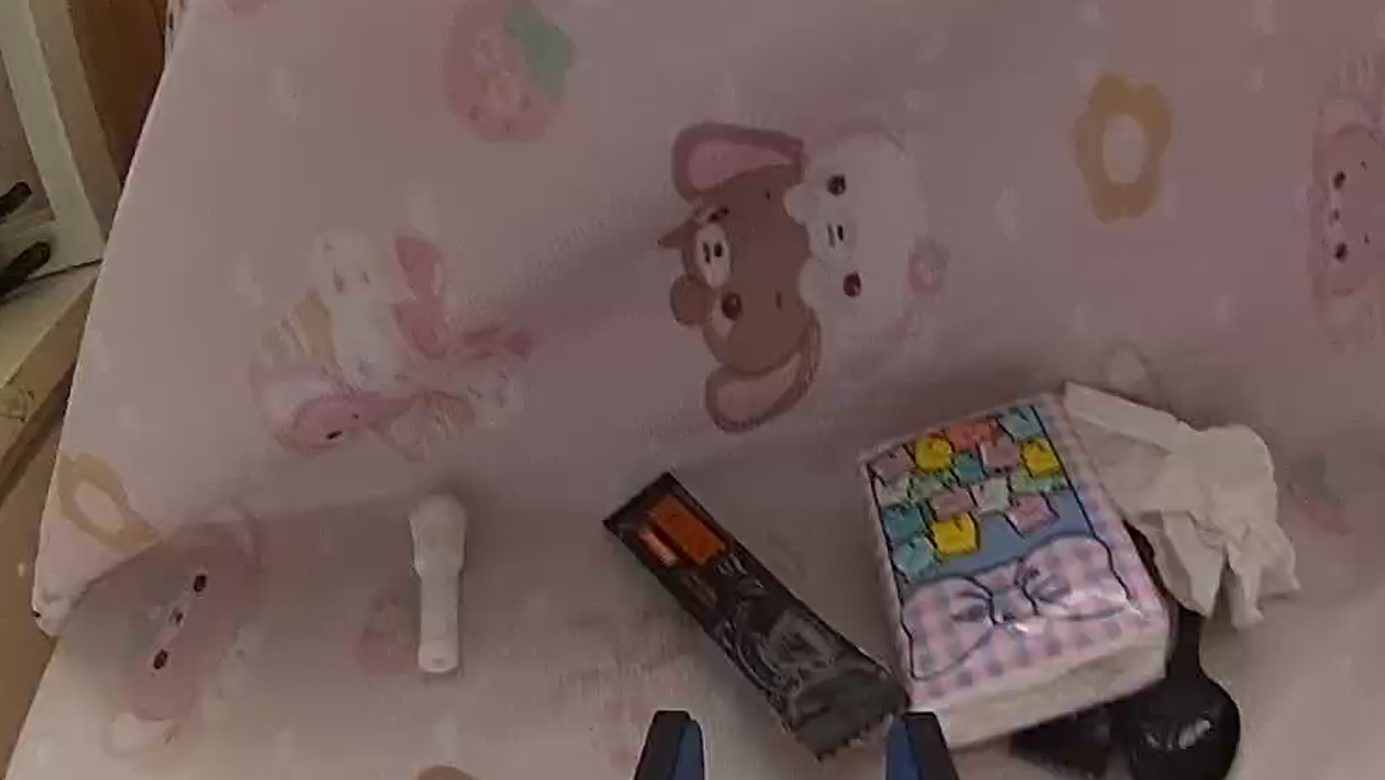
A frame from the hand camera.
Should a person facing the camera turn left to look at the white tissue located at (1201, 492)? yes
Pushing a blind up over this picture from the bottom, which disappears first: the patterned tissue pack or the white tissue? the patterned tissue pack
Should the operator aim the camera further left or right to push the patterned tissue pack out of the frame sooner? left
